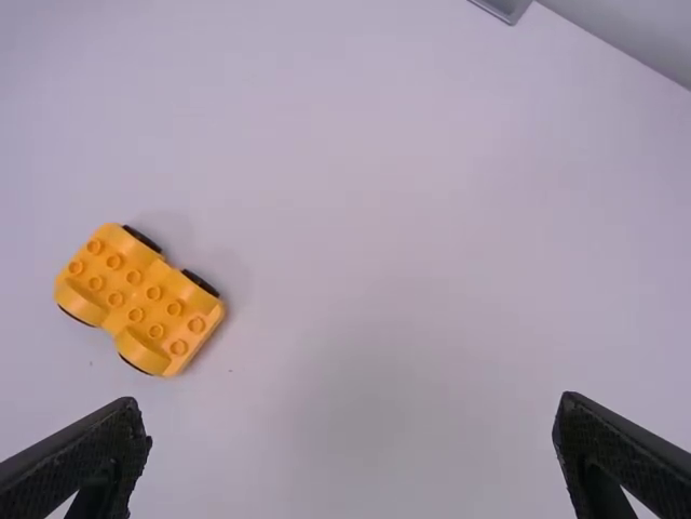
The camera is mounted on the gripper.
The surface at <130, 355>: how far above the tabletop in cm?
It's 3.0 cm up.
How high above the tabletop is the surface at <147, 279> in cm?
Its height is 1.9 cm.
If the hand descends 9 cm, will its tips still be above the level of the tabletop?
yes
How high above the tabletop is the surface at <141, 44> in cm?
It's 0.0 cm up.
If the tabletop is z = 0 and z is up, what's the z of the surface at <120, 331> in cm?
It's 1.9 cm up.
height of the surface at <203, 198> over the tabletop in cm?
It's 0.0 cm up.
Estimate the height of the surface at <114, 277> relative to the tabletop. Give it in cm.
It's 2.0 cm up.
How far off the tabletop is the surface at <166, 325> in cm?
Its height is 2.0 cm.
